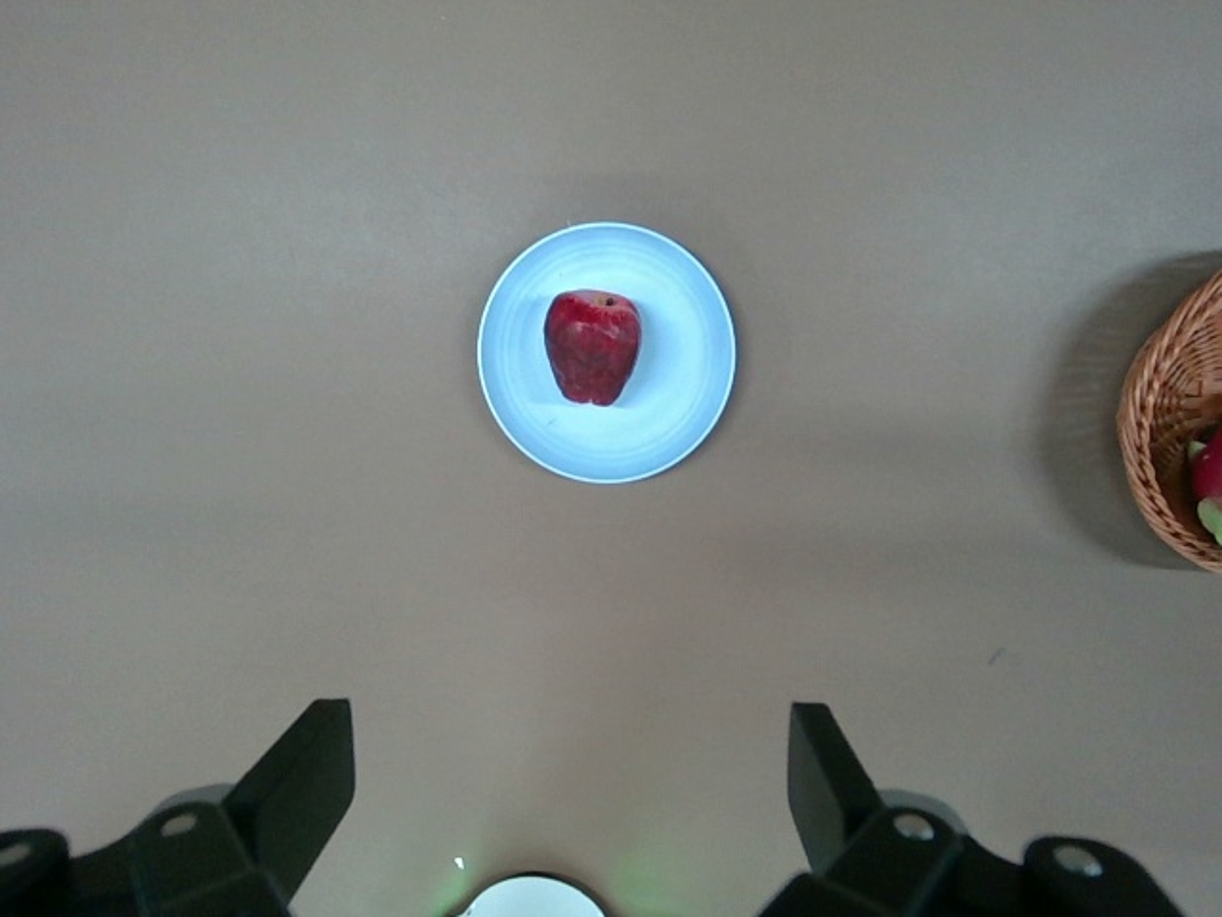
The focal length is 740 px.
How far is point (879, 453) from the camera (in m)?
0.599
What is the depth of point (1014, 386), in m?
0.582
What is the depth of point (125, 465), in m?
0.636
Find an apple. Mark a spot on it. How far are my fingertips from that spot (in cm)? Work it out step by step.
Where the fingertips would meet: pixel (570, 746), depth ≈ 16.4 cm
Apple: pixel (590, 346), depth ≈ 51.2 cm
Forward = object depth - fingertip depth = 51.2 - 16.4 = 34.8 cm
Right of the fingertips ≈ -0.8 cm
Down from the fingertips ≈ -14.5 cm
Distance = √(forward² + right² + down²) = √(34.8² + (-0.8)² + (-14.5)²) = 37.7 cm
